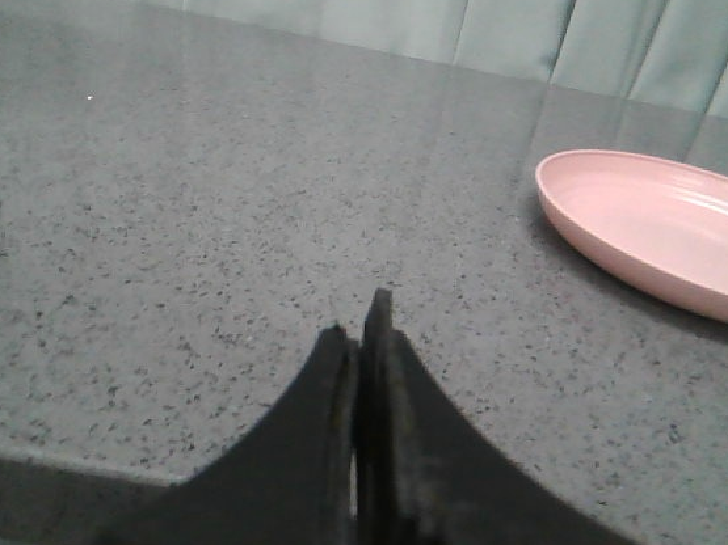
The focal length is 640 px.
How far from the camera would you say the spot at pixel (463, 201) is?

40.2 centimeters

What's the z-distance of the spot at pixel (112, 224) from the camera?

30.3 centimeters

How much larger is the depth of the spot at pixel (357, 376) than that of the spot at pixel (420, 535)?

5.3 centimeters

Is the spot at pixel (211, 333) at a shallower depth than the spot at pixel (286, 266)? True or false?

true

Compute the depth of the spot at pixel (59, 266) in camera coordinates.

26.8 centimeters

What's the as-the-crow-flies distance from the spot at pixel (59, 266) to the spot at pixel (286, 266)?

9.5 centimeters

